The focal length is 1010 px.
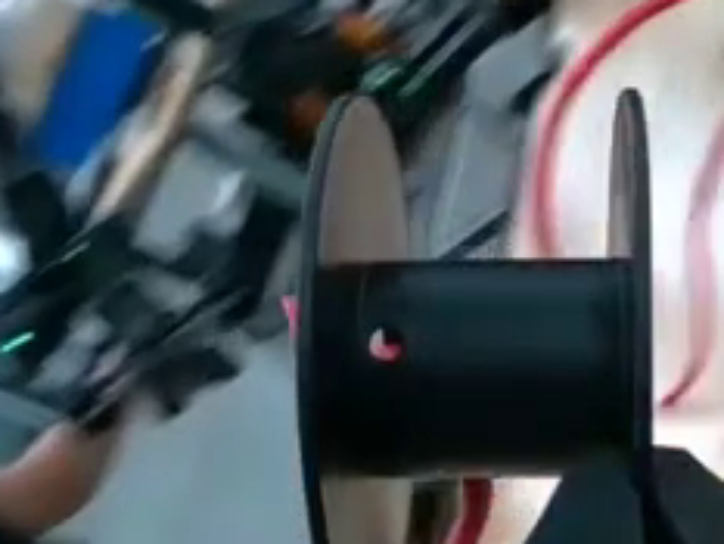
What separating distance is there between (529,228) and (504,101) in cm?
16.4

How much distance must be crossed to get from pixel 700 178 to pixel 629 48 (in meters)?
0.162

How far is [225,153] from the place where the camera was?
350.4cm

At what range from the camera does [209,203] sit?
4038 mm

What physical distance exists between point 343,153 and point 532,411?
0.039 meters

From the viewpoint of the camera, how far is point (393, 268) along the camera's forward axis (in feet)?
0.416

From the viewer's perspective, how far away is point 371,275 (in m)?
0.126

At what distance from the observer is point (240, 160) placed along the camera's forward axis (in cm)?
351.2

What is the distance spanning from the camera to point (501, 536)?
1.556 feet

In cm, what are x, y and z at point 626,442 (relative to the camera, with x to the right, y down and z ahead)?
(3.1, 2.0, 11.3)

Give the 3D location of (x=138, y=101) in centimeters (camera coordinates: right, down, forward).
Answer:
(-73.4, -57.4, 362.8)

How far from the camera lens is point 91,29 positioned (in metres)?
3.573

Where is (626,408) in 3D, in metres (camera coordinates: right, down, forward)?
(0.030, 0.016, 0.113)

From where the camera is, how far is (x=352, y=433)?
121mm

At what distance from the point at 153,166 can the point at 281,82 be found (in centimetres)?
244.9

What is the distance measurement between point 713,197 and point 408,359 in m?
0.359

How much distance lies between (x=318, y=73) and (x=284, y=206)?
122.84 inches

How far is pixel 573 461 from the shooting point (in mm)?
118
